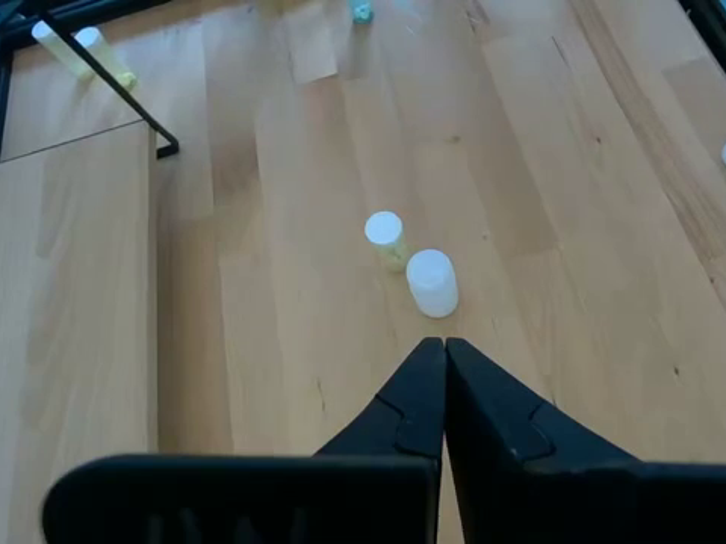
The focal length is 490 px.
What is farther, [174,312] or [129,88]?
[129,88]

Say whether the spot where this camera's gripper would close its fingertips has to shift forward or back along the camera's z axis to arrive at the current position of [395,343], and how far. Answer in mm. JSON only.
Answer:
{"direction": "forward", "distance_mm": 273}

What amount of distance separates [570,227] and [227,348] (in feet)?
0.97

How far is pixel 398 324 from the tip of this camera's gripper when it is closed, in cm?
27.9

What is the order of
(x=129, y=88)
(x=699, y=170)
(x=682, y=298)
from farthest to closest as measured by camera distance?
(x=129, y=88) → (x=699, y=170) → (x=682, y=298)

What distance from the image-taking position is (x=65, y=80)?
0.59 m

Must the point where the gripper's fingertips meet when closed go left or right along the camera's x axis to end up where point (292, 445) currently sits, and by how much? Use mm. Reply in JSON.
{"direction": "left", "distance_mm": 71}

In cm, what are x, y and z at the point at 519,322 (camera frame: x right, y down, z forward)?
(11.9, 3.9, 36.4)

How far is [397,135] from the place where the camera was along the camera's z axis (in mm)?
454

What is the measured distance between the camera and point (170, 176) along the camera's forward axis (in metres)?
0.50

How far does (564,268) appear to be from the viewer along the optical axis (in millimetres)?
371

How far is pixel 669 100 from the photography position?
0.40 meters

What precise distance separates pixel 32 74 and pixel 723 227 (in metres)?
0.74

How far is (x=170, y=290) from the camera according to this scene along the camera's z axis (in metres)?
0.45

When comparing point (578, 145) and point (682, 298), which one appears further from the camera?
point (578, 145)

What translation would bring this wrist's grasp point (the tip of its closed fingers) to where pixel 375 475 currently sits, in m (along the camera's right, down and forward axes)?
(-0.017, -0.006, -0.074)

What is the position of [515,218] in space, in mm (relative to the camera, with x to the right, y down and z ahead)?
(126, -44, 397)

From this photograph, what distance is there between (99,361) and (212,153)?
0.22 m

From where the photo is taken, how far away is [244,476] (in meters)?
0.04

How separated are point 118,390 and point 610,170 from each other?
0.42 metres

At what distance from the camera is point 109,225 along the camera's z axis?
43.1cm

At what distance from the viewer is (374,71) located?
0.49 m

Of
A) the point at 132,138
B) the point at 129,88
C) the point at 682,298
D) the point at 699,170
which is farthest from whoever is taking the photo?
the point at 129,88

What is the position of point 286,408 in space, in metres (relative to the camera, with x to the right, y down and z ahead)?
(-0.058, 0.106, 0.382)

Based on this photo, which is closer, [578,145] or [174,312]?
[578,145]

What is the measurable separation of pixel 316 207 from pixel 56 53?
1.178ft

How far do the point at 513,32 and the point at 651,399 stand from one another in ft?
1.18
